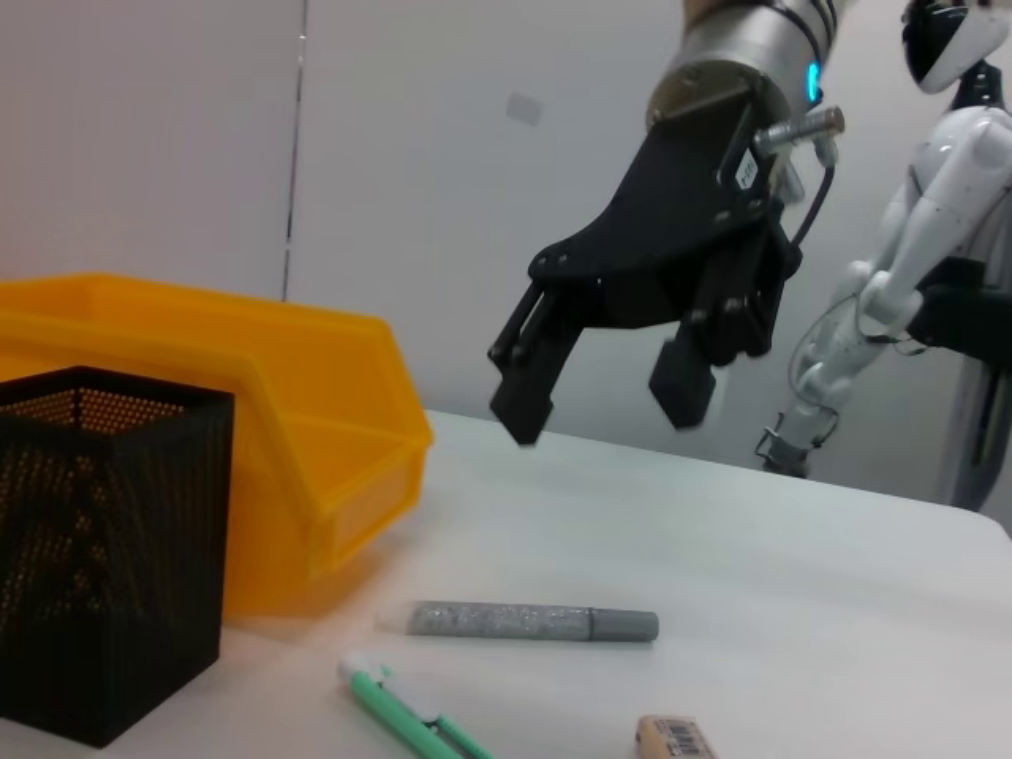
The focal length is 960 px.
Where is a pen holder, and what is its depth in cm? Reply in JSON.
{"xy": [103, 554], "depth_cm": 31.3}
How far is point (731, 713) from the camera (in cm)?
39.9
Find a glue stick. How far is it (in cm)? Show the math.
Location: (530, 622)
Endpoints: (380, 616), (658, 628)
Span in pixels = sqrt((658 - 380)^2 + (628 - 616)^2) = 278 px
Actual span: about 12.8 cm
Depth = focal length * actual span / span in pixels = 960 * 12.8 / 278 = 44.2 cm
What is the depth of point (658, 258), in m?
0.348
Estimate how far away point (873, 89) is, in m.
2.328
